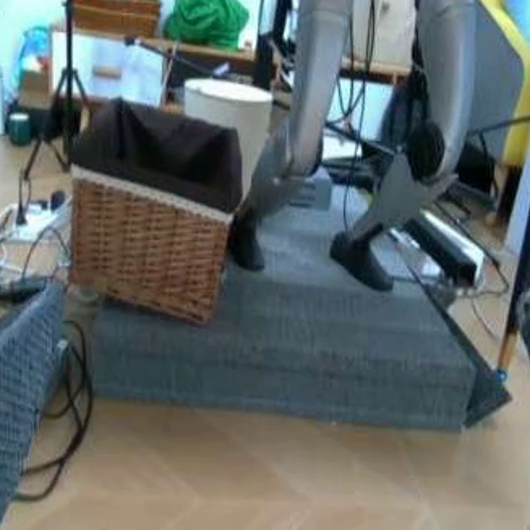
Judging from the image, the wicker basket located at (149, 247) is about 11.2in long.
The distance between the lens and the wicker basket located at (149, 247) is 39.0in.
